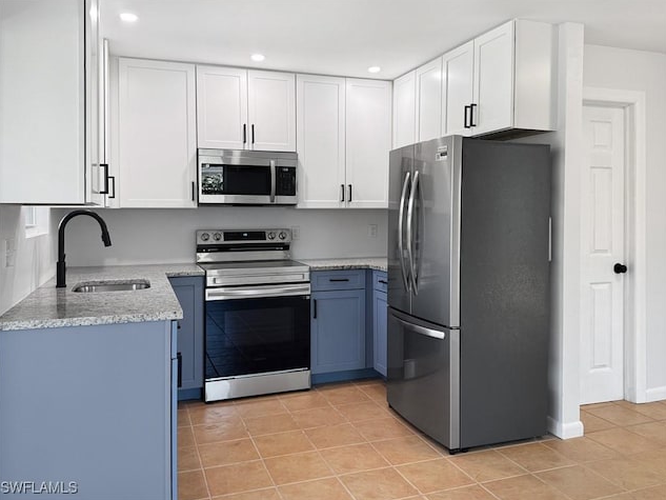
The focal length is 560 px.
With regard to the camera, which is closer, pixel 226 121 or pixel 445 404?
pixel 445 404

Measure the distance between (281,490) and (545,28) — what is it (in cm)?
282

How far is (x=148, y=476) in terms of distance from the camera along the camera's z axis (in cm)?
206

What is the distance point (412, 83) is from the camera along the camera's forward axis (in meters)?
4.14

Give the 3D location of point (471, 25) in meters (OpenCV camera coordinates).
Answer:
(0.80, -1.29, 3.19)

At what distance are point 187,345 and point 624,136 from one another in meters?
3.26

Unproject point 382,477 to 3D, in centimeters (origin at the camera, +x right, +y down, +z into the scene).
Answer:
(24, 110, 269)

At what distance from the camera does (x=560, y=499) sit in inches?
97.0

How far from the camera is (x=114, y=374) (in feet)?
6.57

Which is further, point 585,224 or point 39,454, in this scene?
point 585,224

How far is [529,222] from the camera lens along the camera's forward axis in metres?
3.04

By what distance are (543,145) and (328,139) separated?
5.86 feet

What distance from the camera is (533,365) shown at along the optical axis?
3072mm

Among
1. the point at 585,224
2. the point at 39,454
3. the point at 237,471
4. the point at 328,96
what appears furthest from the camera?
the point at 328,96

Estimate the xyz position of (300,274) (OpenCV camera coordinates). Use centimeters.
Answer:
(-23, 17, 398)

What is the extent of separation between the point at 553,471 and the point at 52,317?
2.38 m

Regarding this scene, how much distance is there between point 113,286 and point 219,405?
1.07 metres

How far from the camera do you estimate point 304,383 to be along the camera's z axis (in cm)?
404

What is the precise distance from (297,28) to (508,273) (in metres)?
1.85

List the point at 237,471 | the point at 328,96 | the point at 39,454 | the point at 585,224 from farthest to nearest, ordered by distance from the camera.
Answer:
1. the point at 328,96
2. the point at 585,224
3. the point at 237,471
4. the point at 39,454

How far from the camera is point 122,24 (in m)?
3.19

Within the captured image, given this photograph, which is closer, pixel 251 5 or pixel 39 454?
pixel 39 454

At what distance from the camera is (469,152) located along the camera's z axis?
114 inches
